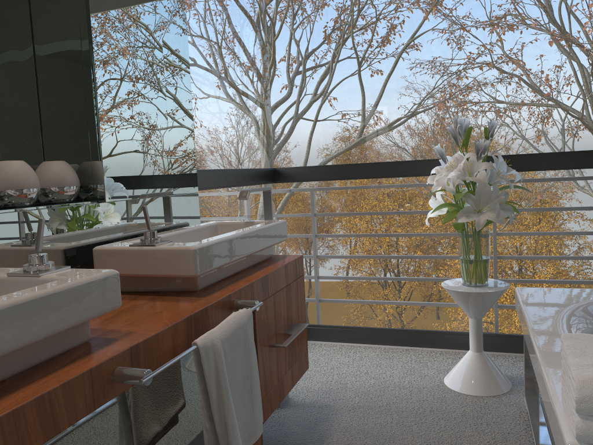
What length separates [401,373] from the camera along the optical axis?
2619mm

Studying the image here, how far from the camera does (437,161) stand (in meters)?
2.85

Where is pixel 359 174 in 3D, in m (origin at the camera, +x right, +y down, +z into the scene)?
(0.37, -0.25, 3.00)

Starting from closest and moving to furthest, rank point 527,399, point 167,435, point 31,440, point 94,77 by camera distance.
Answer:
point 31,440
point 167,435
point 94,77
point 527,399

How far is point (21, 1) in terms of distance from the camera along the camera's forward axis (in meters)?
1.64

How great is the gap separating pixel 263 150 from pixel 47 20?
43.7 ft

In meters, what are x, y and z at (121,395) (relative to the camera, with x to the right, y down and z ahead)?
(-0.37, 0.38, 1.10)

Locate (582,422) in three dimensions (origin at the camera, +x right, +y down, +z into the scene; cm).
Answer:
(54, 38, 96)

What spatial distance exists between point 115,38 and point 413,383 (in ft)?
6.51

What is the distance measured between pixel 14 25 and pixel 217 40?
50.2 ft

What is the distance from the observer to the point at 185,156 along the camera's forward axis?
7.03ft

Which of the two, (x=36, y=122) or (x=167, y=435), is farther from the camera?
(x=36, y=122)

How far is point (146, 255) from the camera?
1469mm

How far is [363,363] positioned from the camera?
9.15 ft

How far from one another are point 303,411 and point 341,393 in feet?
0.78

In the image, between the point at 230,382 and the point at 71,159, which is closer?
the point at 230,382

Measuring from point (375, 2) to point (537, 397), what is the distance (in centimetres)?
423

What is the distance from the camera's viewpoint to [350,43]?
519 centimetres

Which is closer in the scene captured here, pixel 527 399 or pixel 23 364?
pixel 23 364

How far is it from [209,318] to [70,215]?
1.79ft

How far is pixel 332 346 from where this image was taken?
3.08 m

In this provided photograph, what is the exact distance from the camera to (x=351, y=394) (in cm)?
241

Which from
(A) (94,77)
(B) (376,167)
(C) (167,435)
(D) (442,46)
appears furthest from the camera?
(D) (442,46)
